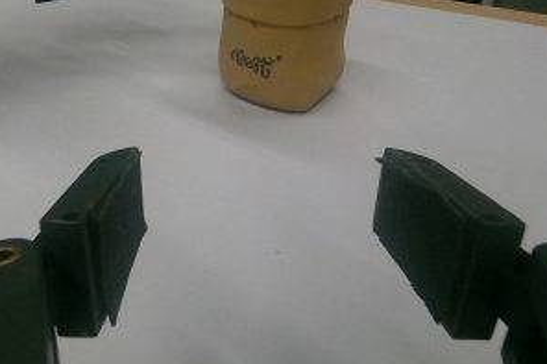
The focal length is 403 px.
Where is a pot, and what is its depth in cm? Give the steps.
Position in the image: (283, 41)
Opposite edges: (222, 29), (342, 38)
Span in pixels = sqrt((342 - 222)^2 + (38 - 29)^2) = 120 px
Physical span: about 7.4 cm
Distance = focal length * physical span / span in pixels = 403 * 7.4 / 120 = 24.9 cm
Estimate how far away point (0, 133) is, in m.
0.264
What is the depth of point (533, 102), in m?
0.255
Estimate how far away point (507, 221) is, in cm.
6.9
